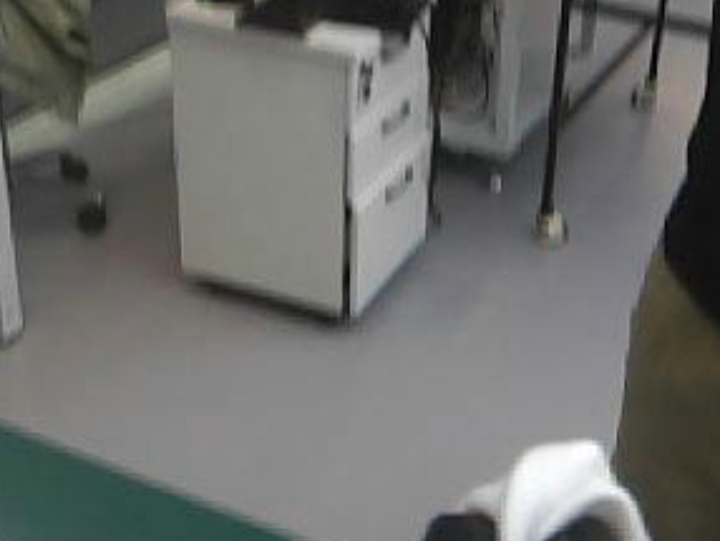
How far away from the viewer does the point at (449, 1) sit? 331.7 centimetres
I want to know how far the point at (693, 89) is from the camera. 394.7 centimetres
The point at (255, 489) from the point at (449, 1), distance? 161.2 centimetres
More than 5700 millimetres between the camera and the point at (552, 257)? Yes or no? No
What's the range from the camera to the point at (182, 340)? 263.1 centimetres
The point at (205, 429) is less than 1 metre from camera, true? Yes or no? No
